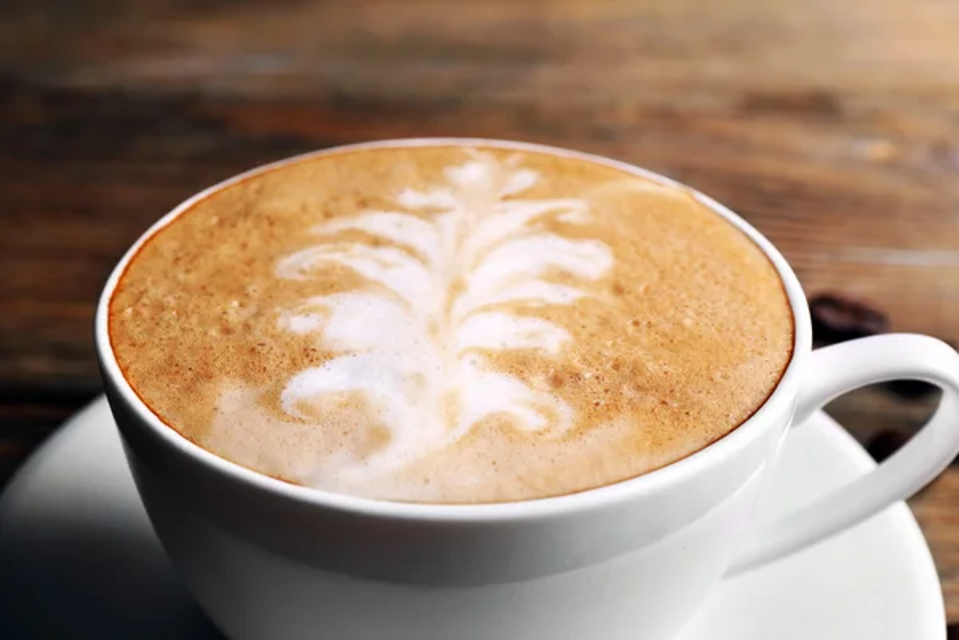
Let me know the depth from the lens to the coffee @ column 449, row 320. 24cm
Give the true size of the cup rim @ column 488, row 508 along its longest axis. 8cm
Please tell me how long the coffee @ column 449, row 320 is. 9cm
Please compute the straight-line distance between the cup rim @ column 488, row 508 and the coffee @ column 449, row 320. 4cm
